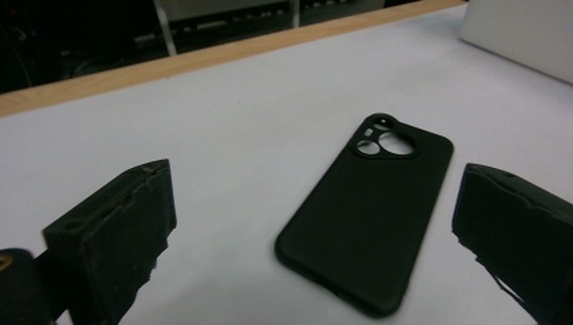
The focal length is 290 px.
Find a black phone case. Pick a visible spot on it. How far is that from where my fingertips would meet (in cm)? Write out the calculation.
Where the fingertips would meet: at (313, 179), depth: about 11.2 cm
Black phone case: at (349, 243), depth: about 17.2 cm
Forward = object depth - fingertip depth = 17.2 - 11.2 = 6.0 cm
Right of the fingertips: about 2.7 cm
Down from the fingertips: about 4.1 cm
Distance = sqrt(forward^2 + right^2 + down^2) = sqrt(6.0^2 + 2.7^2 + 4.1^2) = 7.8 cm
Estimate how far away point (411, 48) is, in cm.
38.6
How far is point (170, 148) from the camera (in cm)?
24.7
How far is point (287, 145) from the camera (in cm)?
24.9
